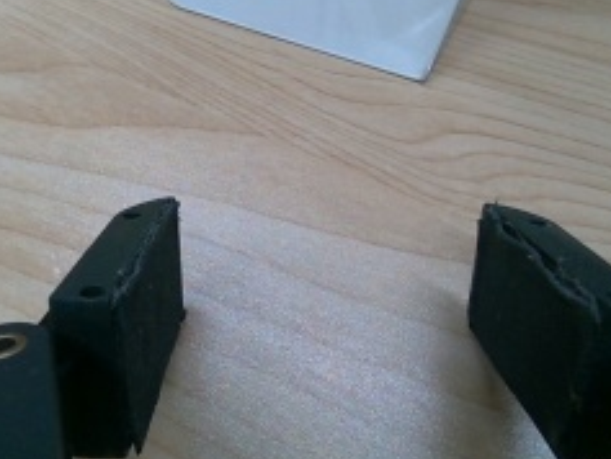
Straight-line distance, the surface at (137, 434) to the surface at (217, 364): 1.3 inches.
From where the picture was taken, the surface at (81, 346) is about 2.6 inches away.
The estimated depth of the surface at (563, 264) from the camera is 2.9 inches.
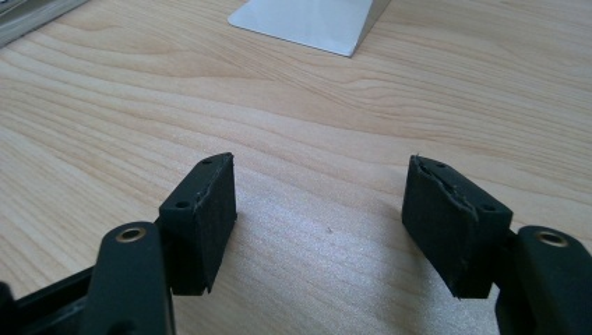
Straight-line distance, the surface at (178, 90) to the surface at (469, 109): 5.6 inches.
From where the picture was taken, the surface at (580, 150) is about 5.1 inches away.
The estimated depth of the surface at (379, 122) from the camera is 5.4 inches.
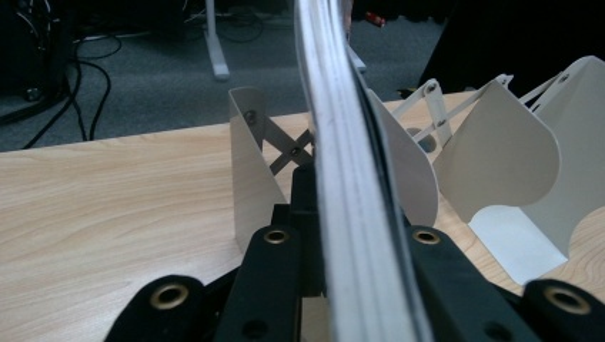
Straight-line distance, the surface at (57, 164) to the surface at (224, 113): 40.4 inches.
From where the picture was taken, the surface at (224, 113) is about 51.7 inches away.
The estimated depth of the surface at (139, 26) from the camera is 57.1 inches.
